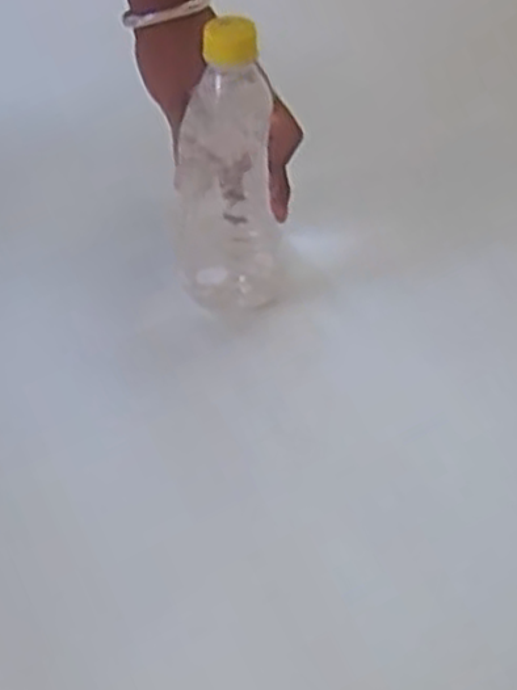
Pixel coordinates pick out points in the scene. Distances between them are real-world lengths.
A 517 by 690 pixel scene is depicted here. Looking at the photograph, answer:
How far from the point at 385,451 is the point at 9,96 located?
1.537 feet

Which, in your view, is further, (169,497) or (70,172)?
(70,172)

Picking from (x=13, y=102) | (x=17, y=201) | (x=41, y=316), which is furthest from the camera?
(x=13, y=102)

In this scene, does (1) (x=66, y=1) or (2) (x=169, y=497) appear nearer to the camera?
(2) (x=169, y=497)

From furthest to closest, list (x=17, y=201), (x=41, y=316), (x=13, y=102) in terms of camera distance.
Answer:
(x=13, y=102), (x=17, y=201), (x=41, y=316)

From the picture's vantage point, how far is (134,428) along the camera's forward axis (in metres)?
0.618

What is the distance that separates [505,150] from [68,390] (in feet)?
2.038

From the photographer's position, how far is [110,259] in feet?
2.257

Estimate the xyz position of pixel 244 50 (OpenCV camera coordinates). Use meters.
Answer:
(-0.008, -0.168, 0.528)

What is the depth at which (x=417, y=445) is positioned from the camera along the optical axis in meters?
0.624

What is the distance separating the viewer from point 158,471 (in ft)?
1.984

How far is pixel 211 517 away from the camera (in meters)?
0.594

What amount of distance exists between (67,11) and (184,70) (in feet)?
1.052

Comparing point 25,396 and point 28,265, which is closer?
point 25,396

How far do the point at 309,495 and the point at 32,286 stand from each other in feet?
0.820

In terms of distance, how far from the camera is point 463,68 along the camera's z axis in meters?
1.052

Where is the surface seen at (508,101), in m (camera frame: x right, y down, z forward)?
(0.274, -0.269, 1.040)

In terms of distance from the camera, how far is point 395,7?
1064 millimetres

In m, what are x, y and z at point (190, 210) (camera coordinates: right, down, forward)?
(-0.043, -0.086, 0.589)

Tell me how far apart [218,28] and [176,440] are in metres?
0.261

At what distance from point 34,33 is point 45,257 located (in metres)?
0.270

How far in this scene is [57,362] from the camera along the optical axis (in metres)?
0.633

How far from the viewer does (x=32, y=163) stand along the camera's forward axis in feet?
2.483
